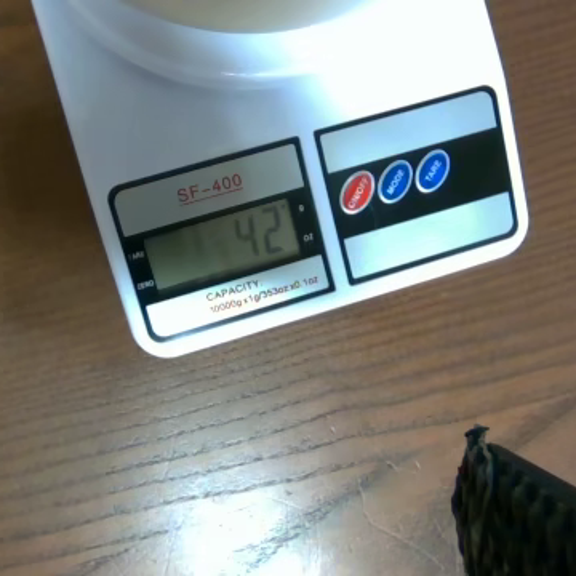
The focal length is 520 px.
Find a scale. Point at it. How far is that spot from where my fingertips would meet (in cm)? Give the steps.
Where the fingertips would meet: pixel (206, 473), depth ~ 9.5 cm
Scale: pixel (298, 152), depth ~ 17.6 cm
Ahead = object depth - fingertip depth = 17.6 - 9.5 = 8.1 cm
Right of the fingertips ~ 3.0 cm
Down from the fingertips ~ -8.0 cm
Total distance = sqrt(ahead**2 + right**2 + down**2) = sqrt(8.1**2 + 3.0**2 + (-8.0)**2) = 11.8 cm
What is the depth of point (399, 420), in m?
0.202
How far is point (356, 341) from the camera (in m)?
0.200
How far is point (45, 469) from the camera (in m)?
0.190
